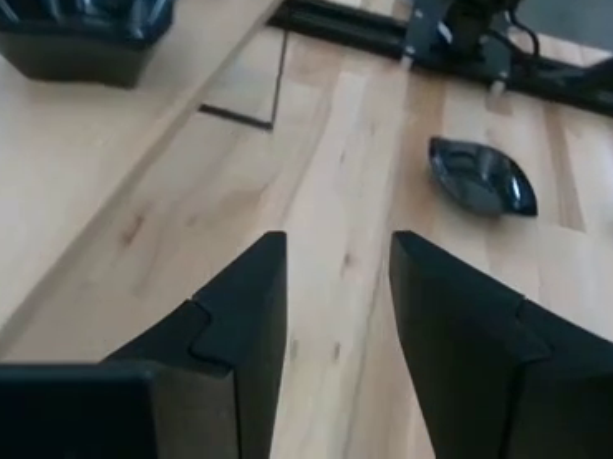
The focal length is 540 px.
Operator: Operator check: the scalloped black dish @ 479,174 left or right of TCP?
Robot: I'd say right.
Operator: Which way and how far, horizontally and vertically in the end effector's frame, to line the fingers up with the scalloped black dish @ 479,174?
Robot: Go 5.8 in right and 4.2 in down.
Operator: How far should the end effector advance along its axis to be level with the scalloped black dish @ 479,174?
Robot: 13.0 in.
